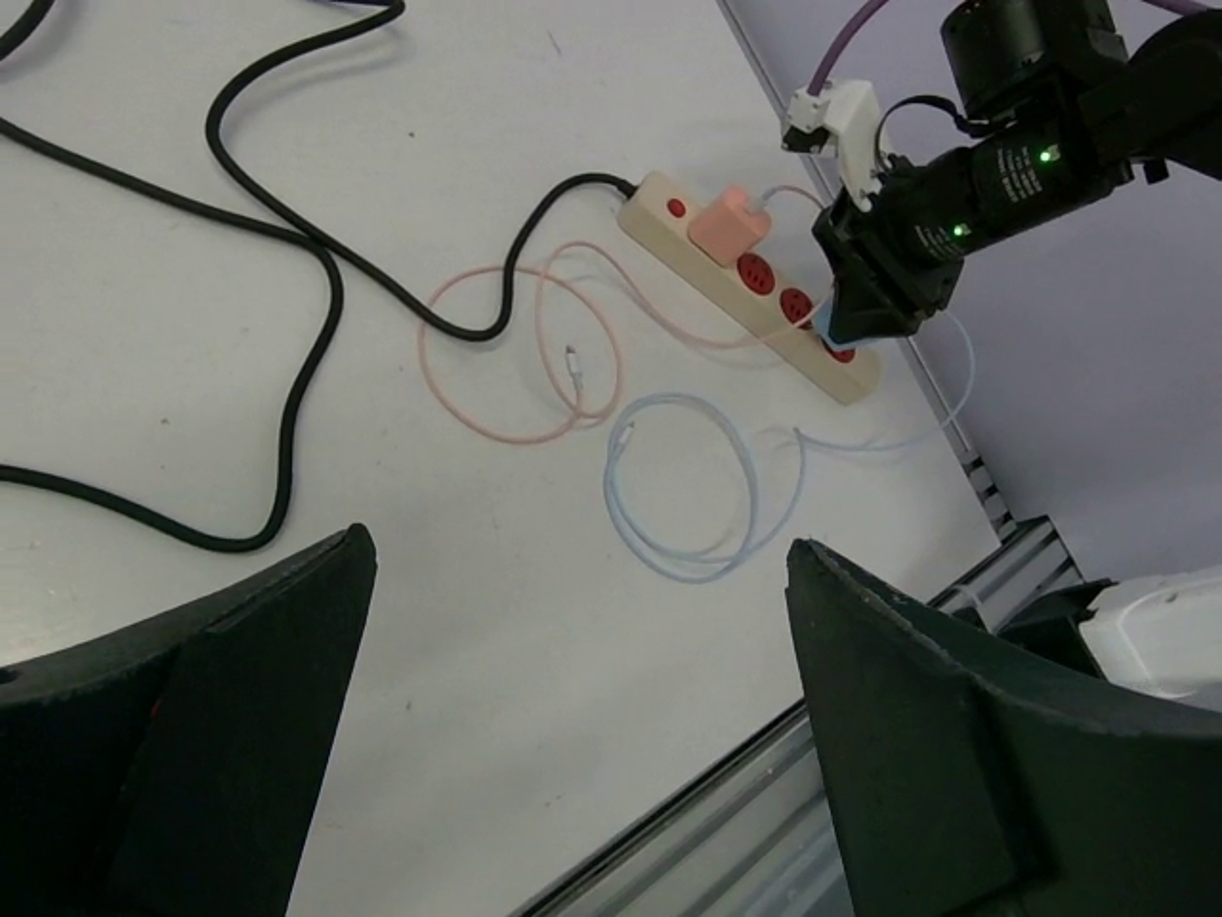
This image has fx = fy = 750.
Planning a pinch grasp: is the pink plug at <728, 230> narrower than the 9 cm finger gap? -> Yes
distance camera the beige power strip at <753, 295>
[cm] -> 57.0
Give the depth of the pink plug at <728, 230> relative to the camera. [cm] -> 53.1
